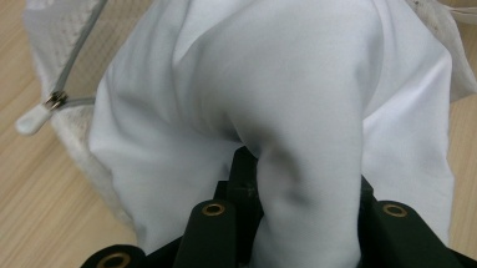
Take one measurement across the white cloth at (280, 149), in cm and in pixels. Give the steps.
Real span ≈ 16.3 cm
Opposite edges: (91, 149), (446, 149)
Apparent span = 446 - 91 = 355 px
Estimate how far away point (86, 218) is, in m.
0.182
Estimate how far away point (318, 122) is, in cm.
6.7
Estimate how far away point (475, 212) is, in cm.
20.2
